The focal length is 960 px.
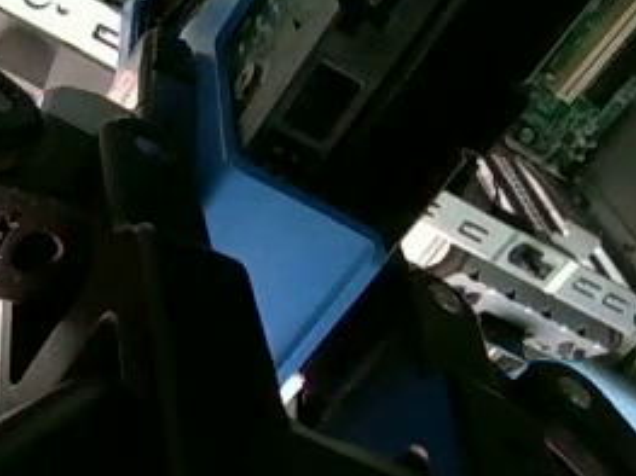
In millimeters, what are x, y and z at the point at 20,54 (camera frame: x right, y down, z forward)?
(-147, -91, 455)

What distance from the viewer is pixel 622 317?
15.31 inches

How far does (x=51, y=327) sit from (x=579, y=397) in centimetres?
6.9

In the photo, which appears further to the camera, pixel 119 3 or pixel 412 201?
pixel 119 3

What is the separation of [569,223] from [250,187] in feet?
1.060

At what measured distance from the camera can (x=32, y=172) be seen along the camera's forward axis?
0.108 metres

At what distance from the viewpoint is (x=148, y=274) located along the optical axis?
0.090 m

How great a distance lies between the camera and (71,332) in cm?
9.8

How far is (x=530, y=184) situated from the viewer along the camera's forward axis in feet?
1.508

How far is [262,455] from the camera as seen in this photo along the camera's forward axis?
0.260ft

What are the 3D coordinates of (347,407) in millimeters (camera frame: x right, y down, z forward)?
(3, 22, 129)

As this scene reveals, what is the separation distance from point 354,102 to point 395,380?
3.6cm

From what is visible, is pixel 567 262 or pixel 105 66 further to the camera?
pixel 105 66

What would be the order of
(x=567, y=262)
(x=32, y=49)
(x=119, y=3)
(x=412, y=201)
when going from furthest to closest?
(x=32, y=49) > (x=567, y=262) > (x=119, y=3) > (x=412, y=201)

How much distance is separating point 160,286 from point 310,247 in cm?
4.1

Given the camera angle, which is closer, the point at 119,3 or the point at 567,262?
the point at 119,3

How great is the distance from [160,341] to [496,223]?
285 mm

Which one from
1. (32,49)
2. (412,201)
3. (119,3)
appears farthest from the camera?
(32,49)

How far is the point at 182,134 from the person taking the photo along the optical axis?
0.134 m

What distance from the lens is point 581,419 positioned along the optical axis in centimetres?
12.7

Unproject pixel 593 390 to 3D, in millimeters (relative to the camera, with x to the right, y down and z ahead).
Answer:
(36, 20, 134)

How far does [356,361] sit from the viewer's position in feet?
0.435

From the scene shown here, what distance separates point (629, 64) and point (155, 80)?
1.323 ft
